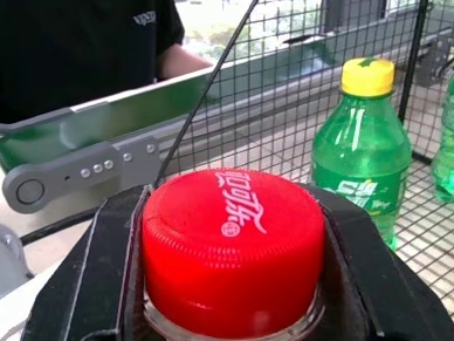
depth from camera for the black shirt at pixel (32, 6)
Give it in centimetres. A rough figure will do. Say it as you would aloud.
seventy-three centimetres
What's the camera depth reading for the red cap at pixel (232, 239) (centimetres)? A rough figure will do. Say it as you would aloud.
seven centimetres
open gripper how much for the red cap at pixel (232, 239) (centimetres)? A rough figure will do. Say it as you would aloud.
three centimetres
